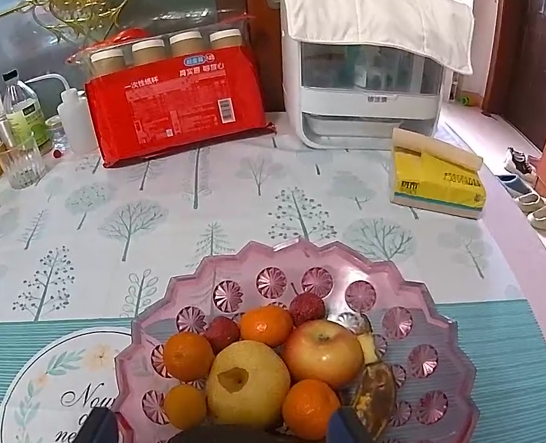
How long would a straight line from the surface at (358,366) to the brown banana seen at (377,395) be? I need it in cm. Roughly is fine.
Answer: 3 cm
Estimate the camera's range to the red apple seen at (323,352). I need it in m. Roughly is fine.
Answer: 0.28 m
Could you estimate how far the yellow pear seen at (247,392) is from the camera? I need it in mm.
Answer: 255 mm
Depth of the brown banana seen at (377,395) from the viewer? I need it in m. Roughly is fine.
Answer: 0.26 m
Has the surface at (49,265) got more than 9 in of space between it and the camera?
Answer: yep
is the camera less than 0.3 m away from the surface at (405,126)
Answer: nope
